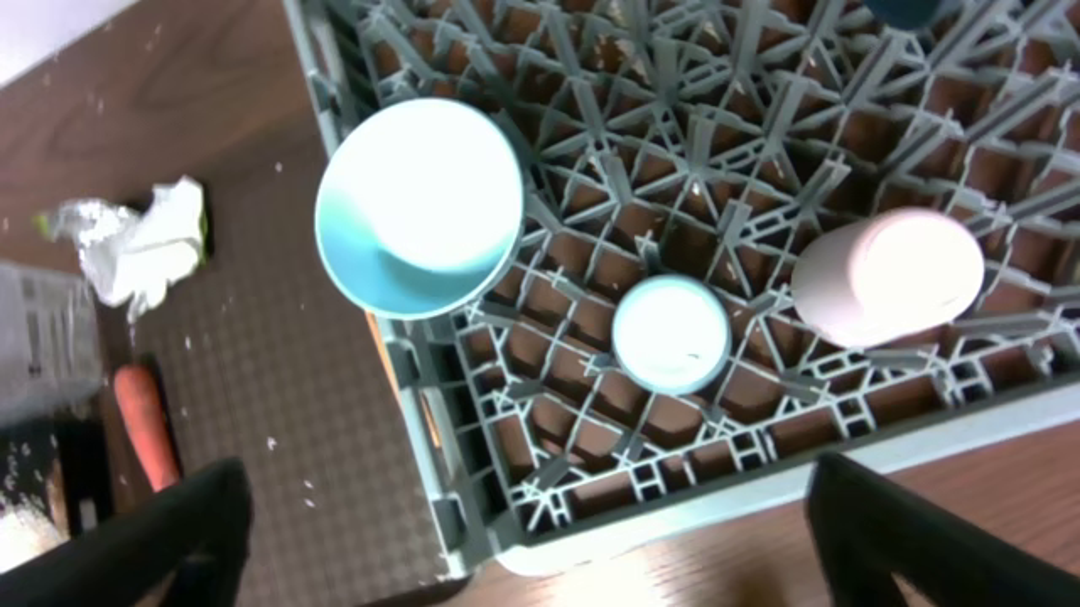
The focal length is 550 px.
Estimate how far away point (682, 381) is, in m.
0.27
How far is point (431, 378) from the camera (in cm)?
34.9
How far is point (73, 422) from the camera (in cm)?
48.1
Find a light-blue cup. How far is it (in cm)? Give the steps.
Position in the image: (422, 193)
Edges: (418, 100), (418, 317)
Apparent size = 317 - 100 = 217 px
Physical size ≈ 11.9 cm
Distance = focal length * physical size / apparent size = 550 * 11.9 / 217 = 30.2 cm
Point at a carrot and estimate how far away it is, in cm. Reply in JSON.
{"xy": [132, 381], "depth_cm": 46.0}
